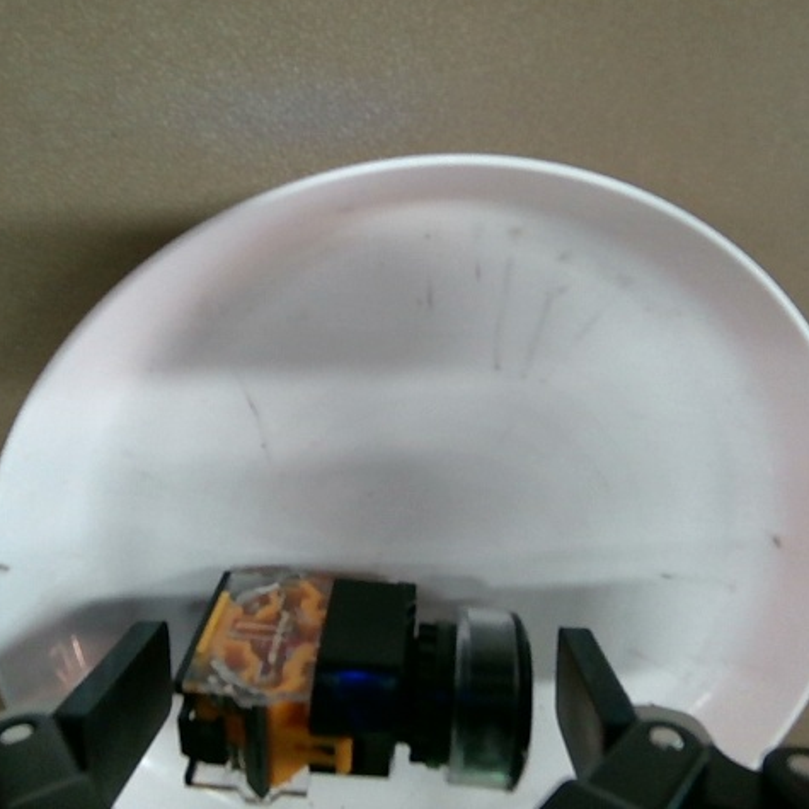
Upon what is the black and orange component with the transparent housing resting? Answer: The component is resting in a round white dish.
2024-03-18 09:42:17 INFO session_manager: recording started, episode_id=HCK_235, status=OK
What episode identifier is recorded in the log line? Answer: HCK_235
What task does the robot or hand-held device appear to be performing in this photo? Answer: The gripper appears to be positioned to grasp the black and orange component.
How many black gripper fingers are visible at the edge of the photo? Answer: Two fingers
